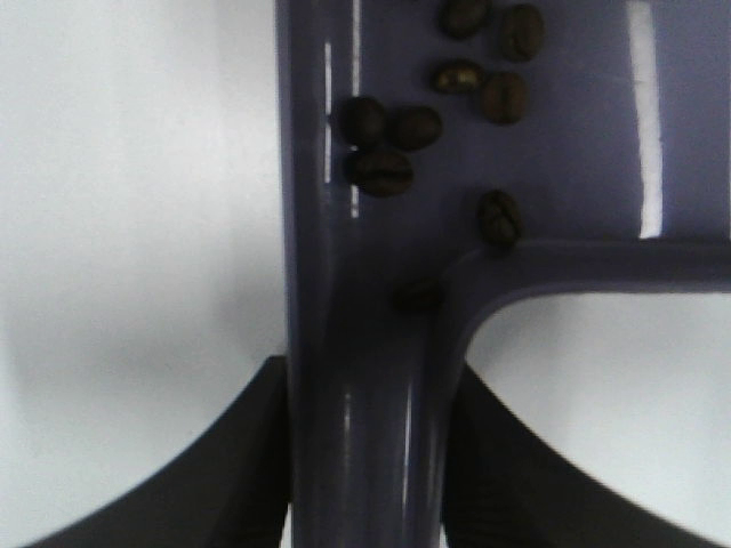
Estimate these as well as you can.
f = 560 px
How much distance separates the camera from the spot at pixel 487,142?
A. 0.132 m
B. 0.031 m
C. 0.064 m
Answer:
A
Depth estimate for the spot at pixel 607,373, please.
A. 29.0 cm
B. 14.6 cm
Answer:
B
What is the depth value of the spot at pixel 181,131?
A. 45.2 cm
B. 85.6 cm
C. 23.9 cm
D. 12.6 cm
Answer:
D
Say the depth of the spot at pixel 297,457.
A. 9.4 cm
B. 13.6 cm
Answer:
B
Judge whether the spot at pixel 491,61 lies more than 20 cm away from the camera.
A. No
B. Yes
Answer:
A
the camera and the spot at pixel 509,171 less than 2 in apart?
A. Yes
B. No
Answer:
B
